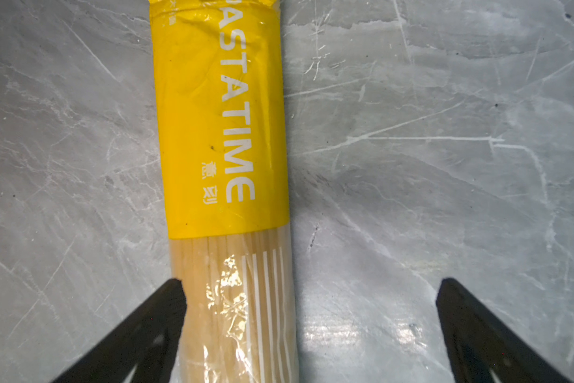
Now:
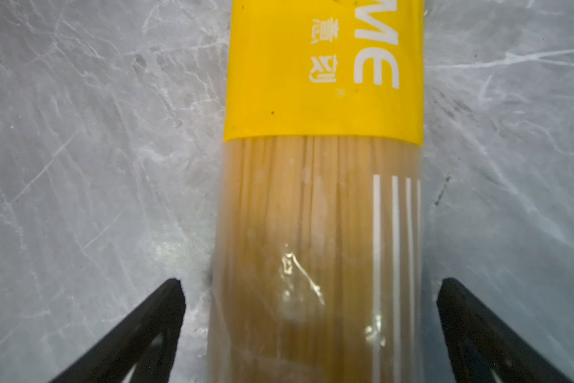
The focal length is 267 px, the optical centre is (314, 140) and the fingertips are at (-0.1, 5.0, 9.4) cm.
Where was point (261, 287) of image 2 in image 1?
[193, 324]
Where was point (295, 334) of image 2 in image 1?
[210, 348]
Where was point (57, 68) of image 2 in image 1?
[54, 194]
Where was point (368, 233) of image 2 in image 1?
[241, 290]
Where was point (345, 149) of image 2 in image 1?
[227, 242]
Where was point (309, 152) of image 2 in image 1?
[209, 246]
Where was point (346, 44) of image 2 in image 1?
[221, 178]
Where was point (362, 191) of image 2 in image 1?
[236, 266]
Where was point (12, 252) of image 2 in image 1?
[50, 322]
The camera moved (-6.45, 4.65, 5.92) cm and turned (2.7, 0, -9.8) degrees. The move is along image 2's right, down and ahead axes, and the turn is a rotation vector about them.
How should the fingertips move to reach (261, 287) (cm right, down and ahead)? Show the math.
Same point in image 1: (193, 324)
Lens distortion: small
With the camera's turn undone = (193, 324) rotated by (-2.7, 0, 9.8) degrees = (157, 319)
Shift in x = 157 − 261 = -104 px
Pixels from centre = 157 − 314 = -157 px
Depth = (focal length × move right − pixels from centre × move ahead) / shift = (267 × (-6.45) − (-157) × 5.92) / (-104) = (-1722.15 − (-929.44)) / (-104) = -792.71 / (-104) = 7.6 cm
Right of the camera ≈ -1.5 cm
Down from the camera ≈ 3.9 cm
From the fingertips = (right, down, depth) − fingertips = (-1.5, 3.9, 7.6) − (-0.1, 5.0, 9.4) = (-1.4, -1.1, -1.8) cm
Would the fingertips close on that exact spot? no
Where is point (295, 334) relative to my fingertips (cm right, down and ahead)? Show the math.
Same point in image 1: (210, 348)
Lens distortion: small
With the camera's turn undone = (210, 348) rotated by (-2.7, 0, 9.8) degrees = (170, 347)
Shift in x = 170 − 295 = -125 px
Pixels from centre = 170 − 314 = -144 px
Depth = (focal length × move right − pixels from centre × move ahead) / shift = (267 × (-6.45) − (-144) × 5.92) / (-125) = (-1722.15 − (-852.48)) / (-125) = -869.67 / (-125) = 7.0 cm
Right of the camera ≈ -0.5 cm
Down from the camera ≈ 4.7 cm
From the fingertips = (right, down, depth) − fingertips = (-0.5, 4.7, 7.0) − (-0.1, 5.0, 9.4) = (-0.4, -0.3, -2.4) cm
Would the fingertips close on that exact spot? maybe
